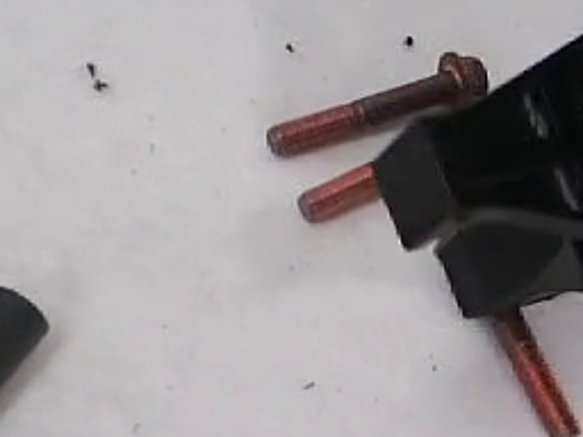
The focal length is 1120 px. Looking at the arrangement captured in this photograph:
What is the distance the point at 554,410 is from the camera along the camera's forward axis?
0.966ft

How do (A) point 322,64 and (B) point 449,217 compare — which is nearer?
(B) point 449,217

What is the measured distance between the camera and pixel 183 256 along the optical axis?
31.3cm

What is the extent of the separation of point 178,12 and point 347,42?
5.4cm

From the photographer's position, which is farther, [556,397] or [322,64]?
[322,64]

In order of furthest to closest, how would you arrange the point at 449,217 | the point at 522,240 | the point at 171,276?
the point at 171,276, the point at 522,240, the point at 449,217

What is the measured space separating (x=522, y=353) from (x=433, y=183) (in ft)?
0.30

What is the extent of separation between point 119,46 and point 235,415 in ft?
0.41

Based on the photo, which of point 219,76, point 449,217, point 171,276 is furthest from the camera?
point 219,76

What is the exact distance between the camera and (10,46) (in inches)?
13.56

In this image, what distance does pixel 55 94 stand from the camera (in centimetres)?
33.7

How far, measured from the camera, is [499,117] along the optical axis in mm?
236

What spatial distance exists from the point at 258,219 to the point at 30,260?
62 mm

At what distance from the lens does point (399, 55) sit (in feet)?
1.21

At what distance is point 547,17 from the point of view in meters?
0.39

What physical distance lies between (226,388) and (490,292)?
7.4cm

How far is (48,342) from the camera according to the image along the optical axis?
0.29 m

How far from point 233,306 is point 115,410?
4.3cm

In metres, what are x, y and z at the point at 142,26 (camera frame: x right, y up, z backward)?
(-0.045, 0.059, -0.358)

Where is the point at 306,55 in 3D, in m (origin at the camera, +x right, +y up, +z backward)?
(0.005, 0.051, -0.362)

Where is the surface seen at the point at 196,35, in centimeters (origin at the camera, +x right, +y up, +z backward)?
(-2.9, 5.7, -36.0)

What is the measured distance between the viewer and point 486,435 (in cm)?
29.5

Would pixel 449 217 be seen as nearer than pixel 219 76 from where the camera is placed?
Yes
